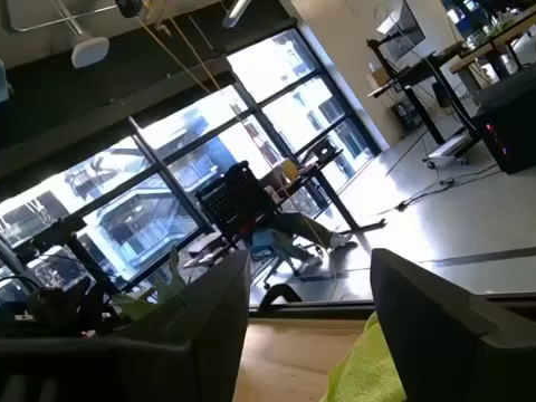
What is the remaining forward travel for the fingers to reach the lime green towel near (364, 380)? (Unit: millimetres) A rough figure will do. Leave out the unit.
193
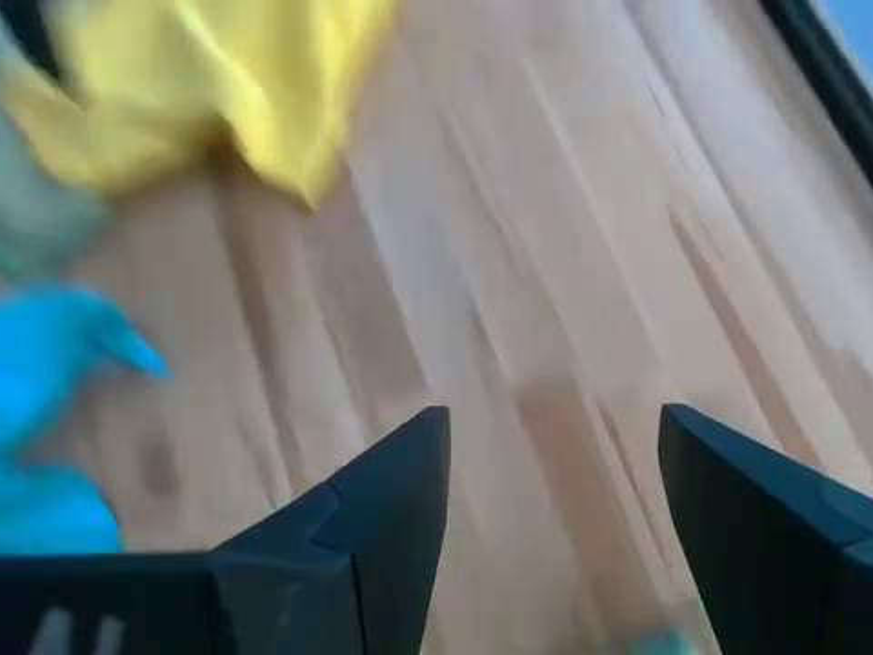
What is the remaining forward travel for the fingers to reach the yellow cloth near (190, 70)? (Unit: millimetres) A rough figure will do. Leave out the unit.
284
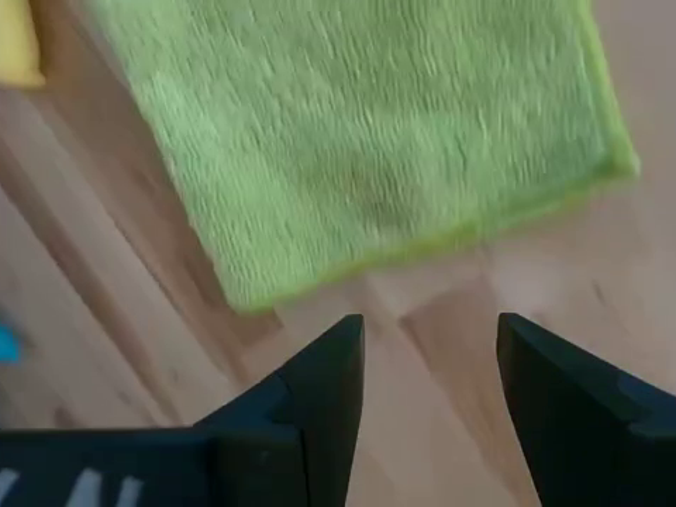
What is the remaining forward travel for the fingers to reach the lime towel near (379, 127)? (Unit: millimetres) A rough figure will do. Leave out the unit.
67
